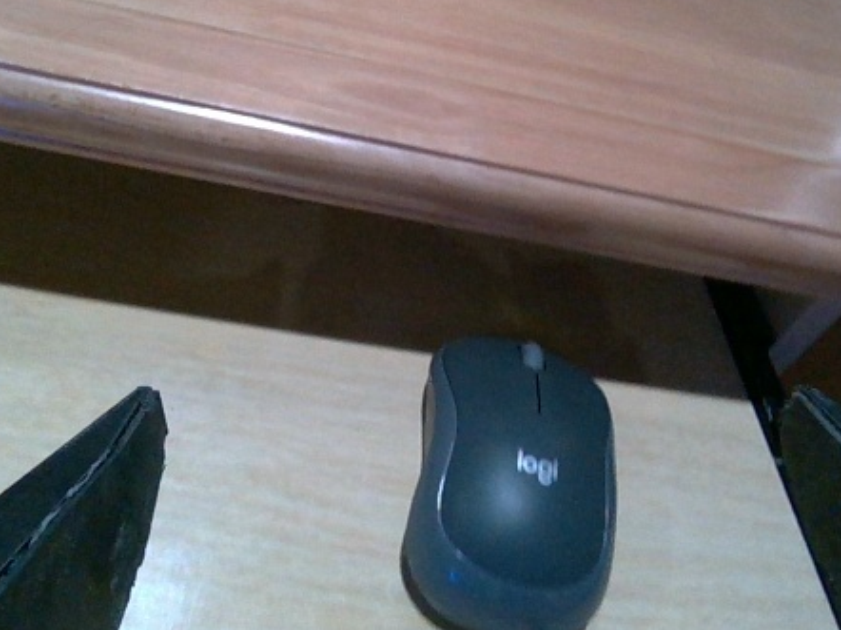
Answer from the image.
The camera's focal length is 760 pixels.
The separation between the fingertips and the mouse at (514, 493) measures 3.9 inches.
